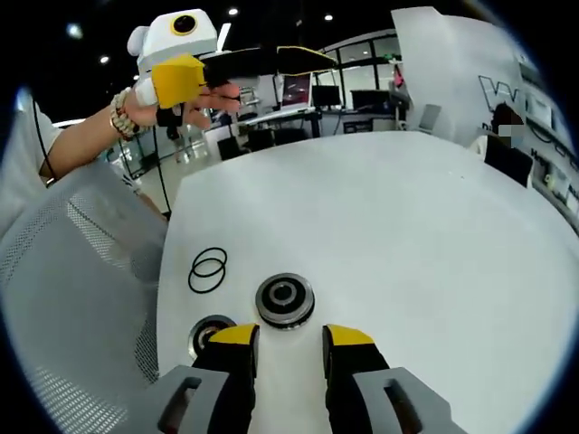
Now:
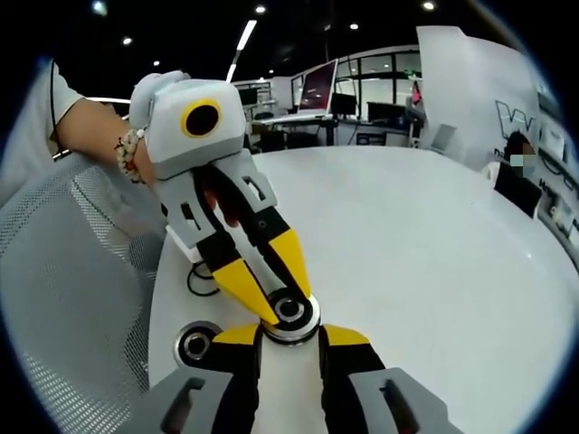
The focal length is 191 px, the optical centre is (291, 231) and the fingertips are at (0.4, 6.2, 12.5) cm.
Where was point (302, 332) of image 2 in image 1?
[296, 314]
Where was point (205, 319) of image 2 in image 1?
[215, 313]
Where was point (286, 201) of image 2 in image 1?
[277, 197]
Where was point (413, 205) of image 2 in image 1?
[402, 185]
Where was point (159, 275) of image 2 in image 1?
[162, 279]
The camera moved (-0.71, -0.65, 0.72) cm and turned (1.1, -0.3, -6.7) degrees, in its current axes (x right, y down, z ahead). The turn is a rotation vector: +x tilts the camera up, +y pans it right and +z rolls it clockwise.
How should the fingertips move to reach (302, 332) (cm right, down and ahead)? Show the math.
Same point in image 1: (296, 314)
Lens distortion: too large to triangulate
Depth ≈ 10.9 cm
Right of the camera ≈ 0.7 cm
Down from the camera ≈ 6.4 cm
Offset = (right, down, depth) − fingertips = (0.7, 6.4, 10.9) − (0.4, 6.2, 12.5) = (0.3, 0.2, -1.6) cm
Between the fingers? yes
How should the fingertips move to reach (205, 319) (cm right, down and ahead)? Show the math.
Same point in image 1: (215, 313)
Lens distortion: too large to triangulate
Depth ≈ 13.1 cm
Right of the camera ≈ -6.9 cm
Down from the camera ≈ 7.1 cm
Offset = (right, down, depth) − fingertips = (-6.9, 7.1, 13.1) − (0.4, 6.2, 12.5) = (-7.3, 0.9, 0.6) cm
Between the fingers? no
